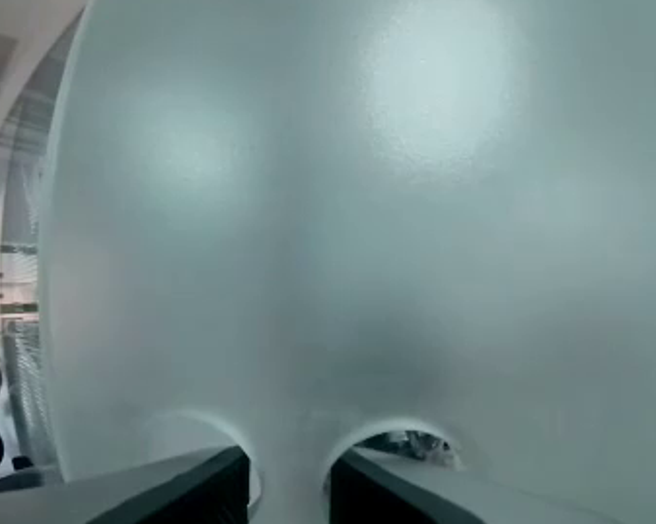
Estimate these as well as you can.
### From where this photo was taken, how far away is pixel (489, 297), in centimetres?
Approx. 11.8cm

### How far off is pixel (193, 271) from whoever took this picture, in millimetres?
Approx. 117mm

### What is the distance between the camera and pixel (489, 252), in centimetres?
Approx. 12.1cm

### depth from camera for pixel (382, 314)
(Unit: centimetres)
Approx. 11.8cm

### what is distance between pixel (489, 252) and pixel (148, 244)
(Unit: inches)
Approx. 5.9in

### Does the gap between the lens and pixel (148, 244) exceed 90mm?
Yes

